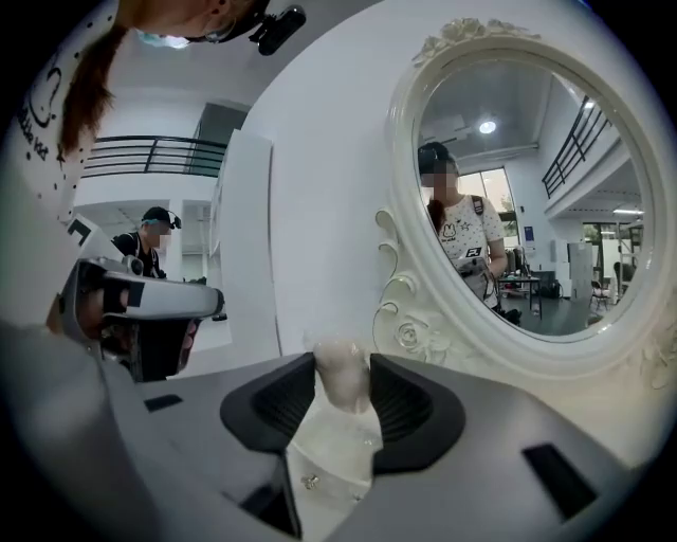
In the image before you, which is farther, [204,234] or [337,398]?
[204,234]

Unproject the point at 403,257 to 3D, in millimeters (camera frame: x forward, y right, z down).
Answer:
(263, 106, -29)

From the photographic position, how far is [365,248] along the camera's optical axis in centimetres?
37.7

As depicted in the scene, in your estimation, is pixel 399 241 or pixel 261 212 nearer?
pixel 399 241

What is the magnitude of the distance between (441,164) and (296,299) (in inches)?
24.84

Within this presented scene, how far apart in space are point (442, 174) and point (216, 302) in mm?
360

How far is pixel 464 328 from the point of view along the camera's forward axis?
7.60 inches

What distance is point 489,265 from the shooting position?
191mm

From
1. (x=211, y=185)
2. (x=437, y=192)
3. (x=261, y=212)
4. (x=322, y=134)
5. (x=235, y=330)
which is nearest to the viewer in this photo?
(x=437, y=192)

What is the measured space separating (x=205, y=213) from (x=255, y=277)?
290.5cm

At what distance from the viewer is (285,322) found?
2.473 feet

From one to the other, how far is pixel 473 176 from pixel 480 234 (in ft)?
0.325

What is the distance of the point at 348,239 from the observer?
41.3 cm

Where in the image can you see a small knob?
[310, 482]

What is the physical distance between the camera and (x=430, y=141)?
0.224 meters

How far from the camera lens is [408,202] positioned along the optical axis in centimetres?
23.6

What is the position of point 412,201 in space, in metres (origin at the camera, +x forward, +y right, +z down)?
(0.234, 0.113, -0.118)

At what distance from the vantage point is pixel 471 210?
20.4cm
